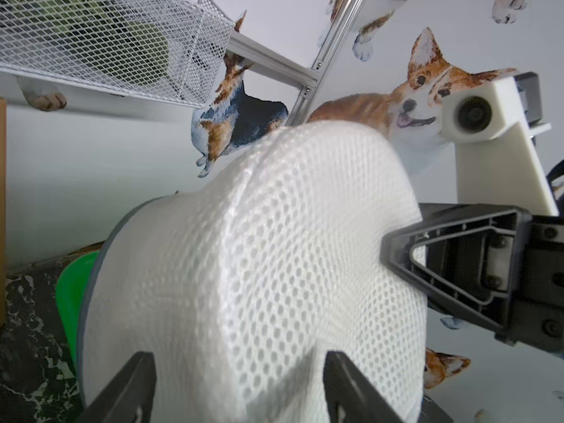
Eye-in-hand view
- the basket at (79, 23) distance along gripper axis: 22.2 cm
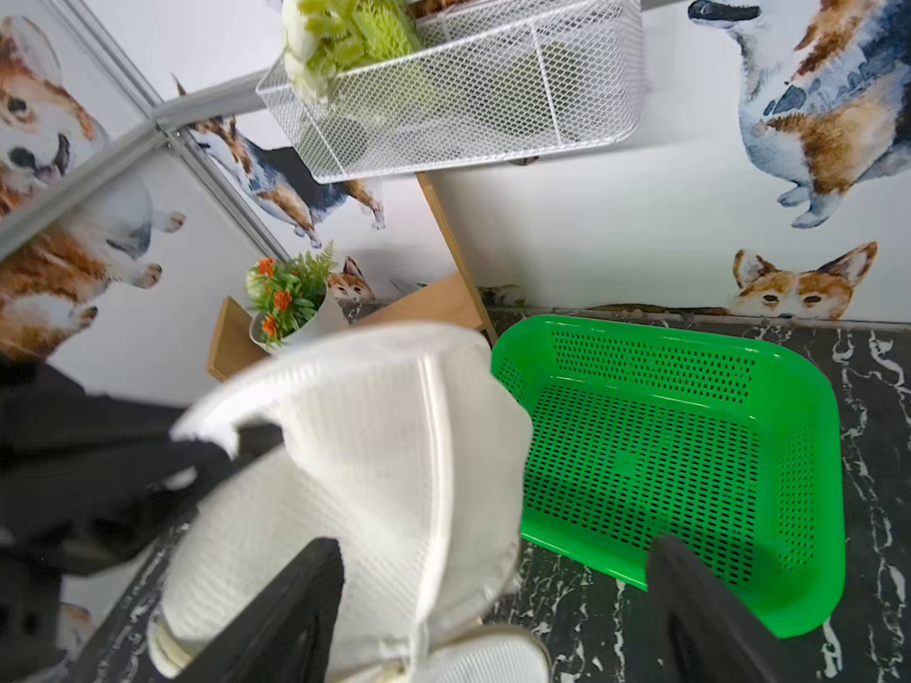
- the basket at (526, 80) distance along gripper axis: 34.9 cm
